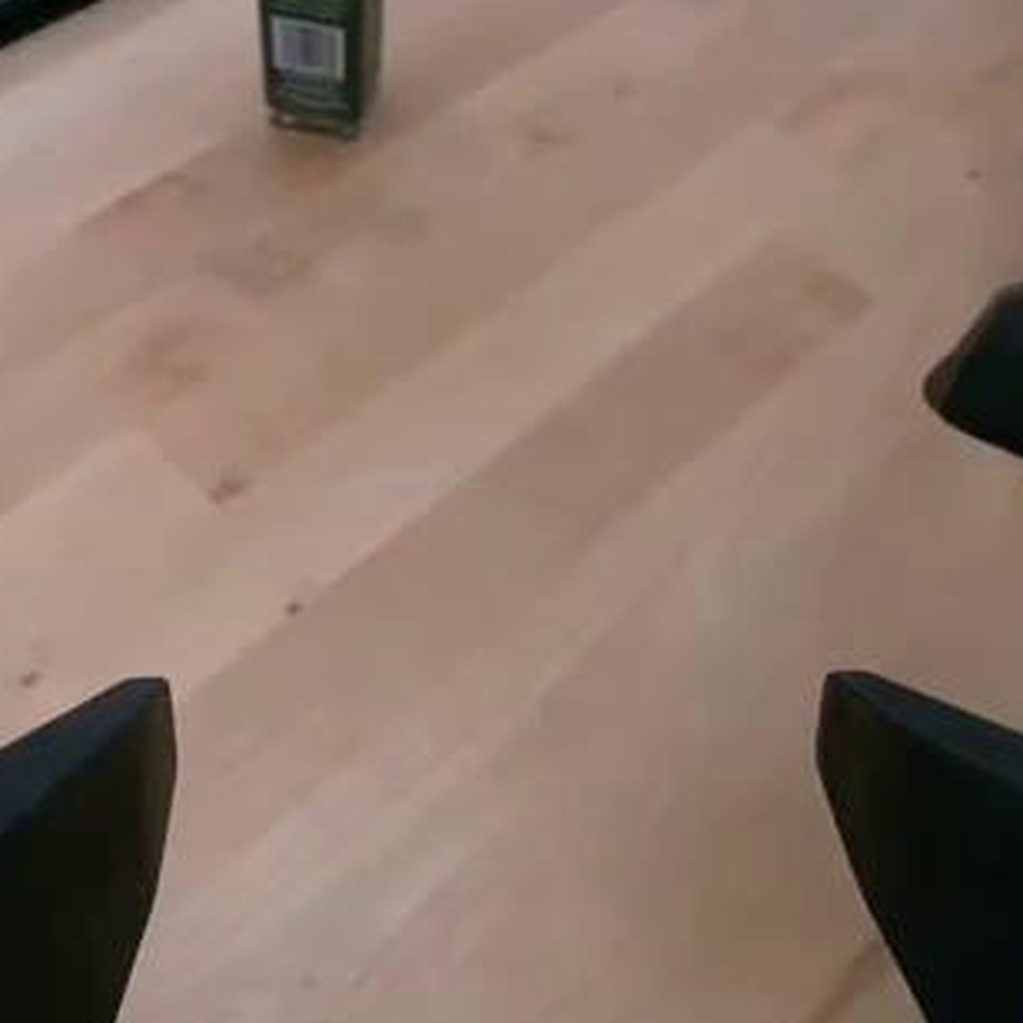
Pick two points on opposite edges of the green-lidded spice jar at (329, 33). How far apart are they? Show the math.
Real size: about 4.6 cm
Endpoints: (264, 33), (380, 33)
Size in pixels = 380 - 264 = 116 px
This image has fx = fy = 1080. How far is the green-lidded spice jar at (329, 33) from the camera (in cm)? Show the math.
Distance = focal length * real size / size in pixels = 1080 * 4.6 / 116 = 42.8 cm
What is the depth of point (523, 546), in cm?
36.6
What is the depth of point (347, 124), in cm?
45.2
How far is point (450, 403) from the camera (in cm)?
39.3
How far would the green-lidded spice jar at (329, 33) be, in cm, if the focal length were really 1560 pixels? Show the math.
Distance = focal length * real size / size in pixels = 1560 * 4.6 / 116 = 61.9 cm
